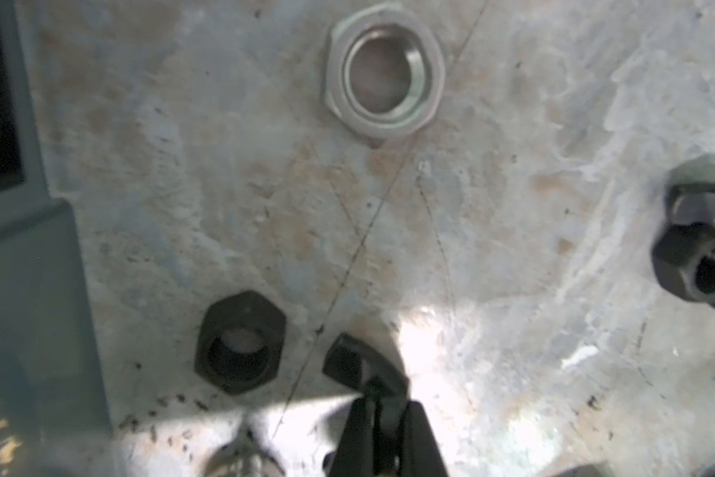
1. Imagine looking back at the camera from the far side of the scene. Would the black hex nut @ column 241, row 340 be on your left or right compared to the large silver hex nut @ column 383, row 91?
right
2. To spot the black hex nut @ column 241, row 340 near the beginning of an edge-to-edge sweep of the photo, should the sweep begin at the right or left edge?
left
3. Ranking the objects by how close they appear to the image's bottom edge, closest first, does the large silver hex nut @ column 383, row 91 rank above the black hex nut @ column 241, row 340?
no
